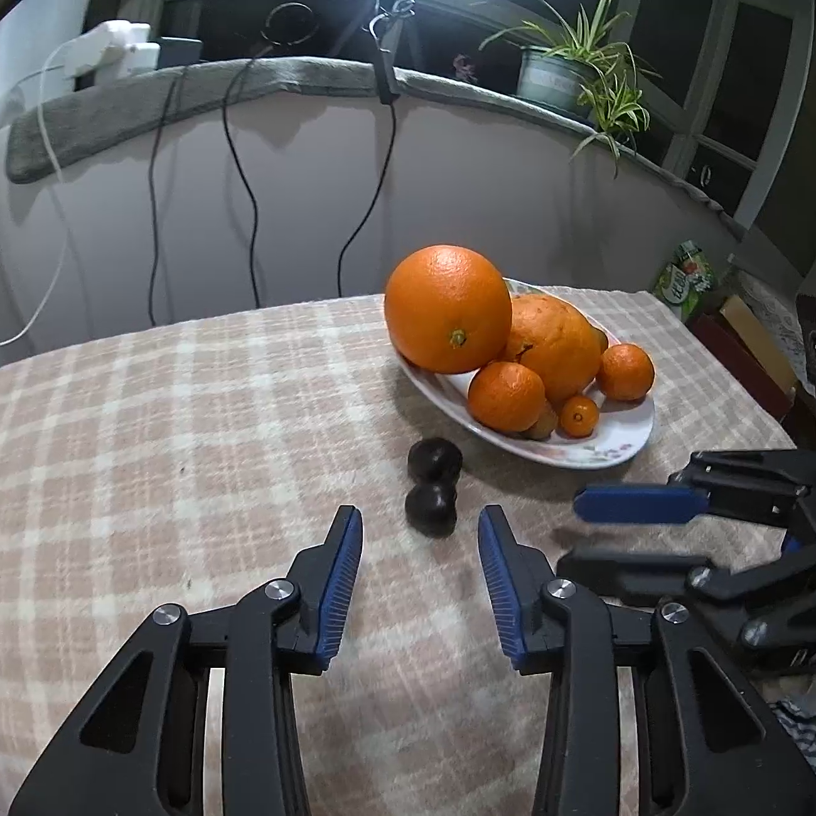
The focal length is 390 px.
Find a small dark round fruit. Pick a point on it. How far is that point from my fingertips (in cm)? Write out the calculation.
Where the fingertips would meet: pixel (420, 517), depth ≈ 13.1 cm
Small dark round fruit: pixel (429, 505), depth ≈ 16.3 cm
Ahead = object depth - fingertip depth = 16.3 - 13.1 = 3.2 cm
Right of the fingertips ≈ 0.4 cm
Down from the fingertips ≈ 0.3 cm
Distance = √(ahead² + right² + down²) = √(3.2² + 0.4² + 0.3²) = 3.2 cm
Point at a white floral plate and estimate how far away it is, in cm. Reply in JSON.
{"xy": [624, 426], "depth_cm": 21.2}
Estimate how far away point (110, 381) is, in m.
0.183
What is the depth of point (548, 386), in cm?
20.4
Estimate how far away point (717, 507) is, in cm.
12.4
